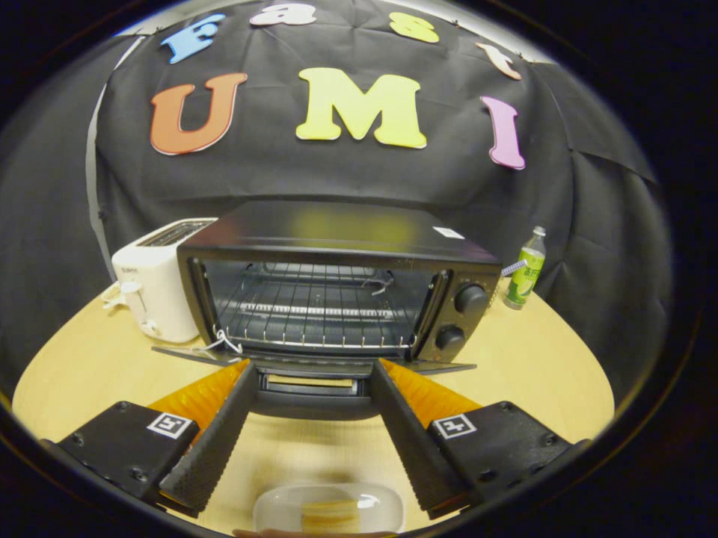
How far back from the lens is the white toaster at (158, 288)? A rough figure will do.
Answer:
Approximately 0.22 m.
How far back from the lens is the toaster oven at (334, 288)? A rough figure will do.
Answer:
Approximately 0.40 m.
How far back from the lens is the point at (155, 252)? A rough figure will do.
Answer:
Approximately 0.23 m.
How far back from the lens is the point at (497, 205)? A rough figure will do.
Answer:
Approximately 0.65 m.
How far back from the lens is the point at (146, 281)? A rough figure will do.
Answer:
Approximately 0.21 m.
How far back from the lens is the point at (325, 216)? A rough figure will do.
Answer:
Approximately 0.30 m.
